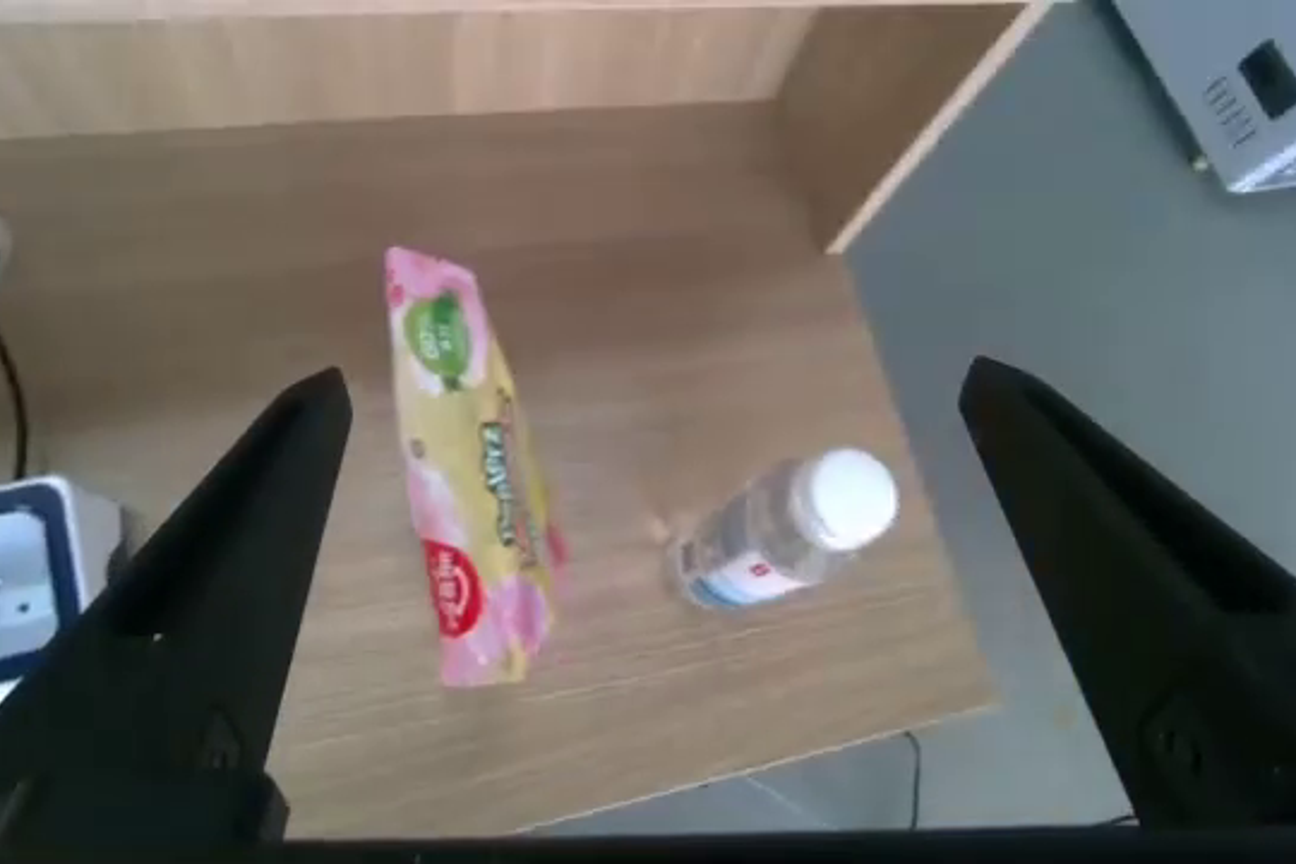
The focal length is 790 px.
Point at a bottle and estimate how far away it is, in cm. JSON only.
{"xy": [788, 531], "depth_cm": 32.9}
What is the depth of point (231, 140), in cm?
50.6
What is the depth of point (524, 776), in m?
0.438
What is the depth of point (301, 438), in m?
0.103
